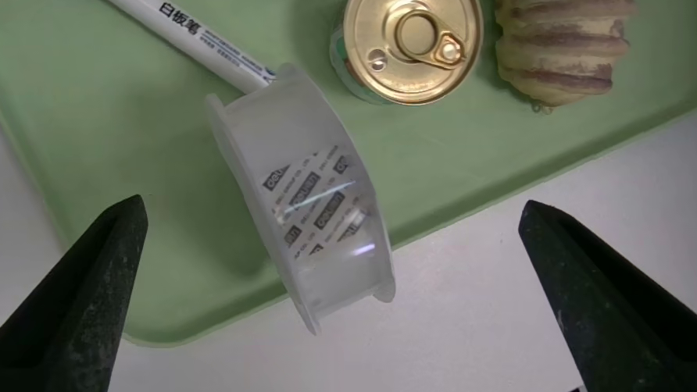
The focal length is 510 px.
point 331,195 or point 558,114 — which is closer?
point 331,195

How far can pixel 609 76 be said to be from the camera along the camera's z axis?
0.27 metres

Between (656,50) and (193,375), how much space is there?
0.32 m

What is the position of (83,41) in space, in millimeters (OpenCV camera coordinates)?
(-123, -72, 226)

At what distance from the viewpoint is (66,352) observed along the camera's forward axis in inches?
2.80

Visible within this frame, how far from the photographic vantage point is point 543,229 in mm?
119

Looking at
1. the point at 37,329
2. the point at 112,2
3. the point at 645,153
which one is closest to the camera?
the point at 37,329

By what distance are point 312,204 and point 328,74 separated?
117 millimetres

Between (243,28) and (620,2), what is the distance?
0.18 metres

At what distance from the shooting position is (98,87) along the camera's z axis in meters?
0.23

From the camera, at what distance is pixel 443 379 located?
0.990 feet

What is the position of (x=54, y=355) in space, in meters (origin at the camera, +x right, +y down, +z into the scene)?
(-0.044, 0.024, 0.070)

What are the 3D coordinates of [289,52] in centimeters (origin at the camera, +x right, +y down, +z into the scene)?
(-3.0, -7.1, 25.4)

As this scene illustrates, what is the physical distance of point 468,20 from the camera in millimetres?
243

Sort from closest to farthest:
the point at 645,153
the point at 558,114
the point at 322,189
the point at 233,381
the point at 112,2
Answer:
1. the point at 322,189
2. the point at 112,2
3. the point at 233,381
4. the point at 558,114
5. the point at 645,153

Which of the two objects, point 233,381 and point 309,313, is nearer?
point 309,313

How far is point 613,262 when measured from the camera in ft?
0.33

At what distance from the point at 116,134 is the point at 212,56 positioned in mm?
60

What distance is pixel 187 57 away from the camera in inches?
9.46

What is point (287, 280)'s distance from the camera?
17.9 centimetres

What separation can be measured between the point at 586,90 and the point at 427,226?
0.335 feet

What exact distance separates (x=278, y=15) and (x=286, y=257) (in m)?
0.14
